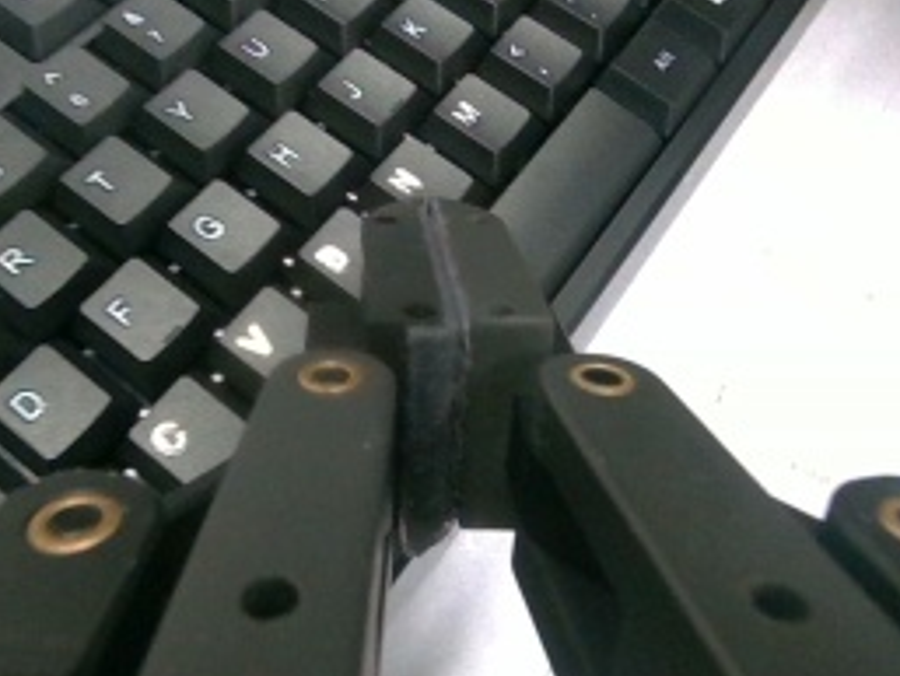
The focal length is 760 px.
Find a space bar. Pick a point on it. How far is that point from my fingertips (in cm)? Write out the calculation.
Where the fingertips would meet: at (404, 303), depth ≈ 10.8 cm
Space bar: at (583, 180), depth ≈ 13.4 cm
Ahead = object depth - fingertip depth = 13.4 - 10.8 = 2.6 cm
Right of the fingertips ≈ 3.3 cm
Down from the fingertips ≈ -2.3 cm
Total distance = √(ahead² + right² + down²) = √(2.6² + 3.3² + (-2.3)²) = 4.8 cm
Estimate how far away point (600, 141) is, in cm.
13.8
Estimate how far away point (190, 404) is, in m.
0.111
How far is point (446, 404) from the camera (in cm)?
8.1
